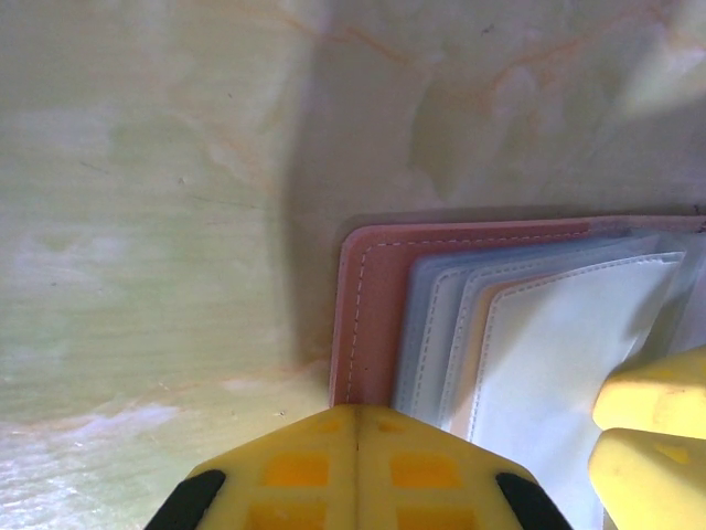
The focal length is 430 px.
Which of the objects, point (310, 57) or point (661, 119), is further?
point (661, 119)

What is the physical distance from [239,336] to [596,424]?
0.344ft

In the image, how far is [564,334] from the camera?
9.8 centimetres

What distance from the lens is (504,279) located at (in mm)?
86

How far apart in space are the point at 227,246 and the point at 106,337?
2.3cm

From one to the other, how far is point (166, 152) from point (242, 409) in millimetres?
50

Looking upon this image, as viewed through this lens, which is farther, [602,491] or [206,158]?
[602,491]

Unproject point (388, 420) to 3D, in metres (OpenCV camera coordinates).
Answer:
(0.007, 0.029, 0.082)

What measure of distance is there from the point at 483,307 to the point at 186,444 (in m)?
0.063

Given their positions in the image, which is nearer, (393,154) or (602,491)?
(393,154)

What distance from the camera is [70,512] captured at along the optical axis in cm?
7.7

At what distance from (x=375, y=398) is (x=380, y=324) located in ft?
0.057

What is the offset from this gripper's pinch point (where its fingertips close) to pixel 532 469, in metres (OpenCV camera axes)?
(0.048, 0.027, 0.023)

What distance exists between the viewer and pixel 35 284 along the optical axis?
0.198ft

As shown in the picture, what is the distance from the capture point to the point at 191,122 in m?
0.060

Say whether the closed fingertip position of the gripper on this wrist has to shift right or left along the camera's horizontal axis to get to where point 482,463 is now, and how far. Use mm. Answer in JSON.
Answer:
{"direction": "right", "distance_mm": 19}

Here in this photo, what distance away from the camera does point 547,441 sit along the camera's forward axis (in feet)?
0.374

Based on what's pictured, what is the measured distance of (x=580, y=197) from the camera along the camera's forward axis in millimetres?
98

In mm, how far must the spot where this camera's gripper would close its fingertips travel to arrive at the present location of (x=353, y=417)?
12

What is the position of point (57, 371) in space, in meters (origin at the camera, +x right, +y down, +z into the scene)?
(-0.046, 0.017, 0.066)

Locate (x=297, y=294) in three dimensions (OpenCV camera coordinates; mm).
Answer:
(-10, 5, 78)

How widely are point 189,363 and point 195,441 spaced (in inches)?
0.71

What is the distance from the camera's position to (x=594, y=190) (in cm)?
9.9

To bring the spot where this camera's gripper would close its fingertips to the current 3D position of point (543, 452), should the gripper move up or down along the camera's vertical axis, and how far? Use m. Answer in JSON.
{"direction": "down", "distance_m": 0.021}

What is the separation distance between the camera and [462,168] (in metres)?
0.082
